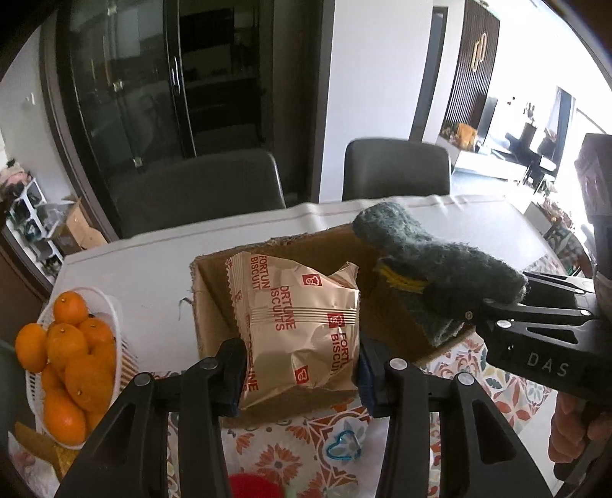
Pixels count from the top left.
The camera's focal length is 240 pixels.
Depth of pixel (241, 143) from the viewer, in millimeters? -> 2293mm
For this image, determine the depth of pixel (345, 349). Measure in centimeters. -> 8.3cm
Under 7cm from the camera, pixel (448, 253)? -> No
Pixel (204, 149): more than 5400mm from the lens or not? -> No
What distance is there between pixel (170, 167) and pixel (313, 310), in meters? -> 0.463m
